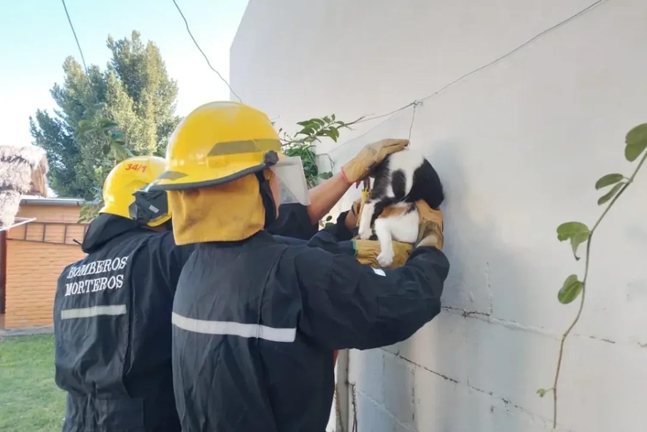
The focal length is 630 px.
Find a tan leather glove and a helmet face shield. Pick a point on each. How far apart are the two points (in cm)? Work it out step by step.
Tan leather glove: pixel (371, 158), depth ~ 159.0 cm
Helmet face shield: pixel (291, 181), depth ~ 155.7 cm
Gap in the image plane ~ 20.8 cm
Depth gap = 159.0 - 155.7 = 3.3 cm
Total distance = sqrt(gap in the image plane**2 + depth gap**2) = sqrt(20.8**2 + 3.3**2) = 21.1 cm
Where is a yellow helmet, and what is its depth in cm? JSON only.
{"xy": [218, 146], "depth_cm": 140.2}
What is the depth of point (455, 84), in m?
1.550
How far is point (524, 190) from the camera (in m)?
1.333
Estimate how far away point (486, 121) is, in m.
1.443
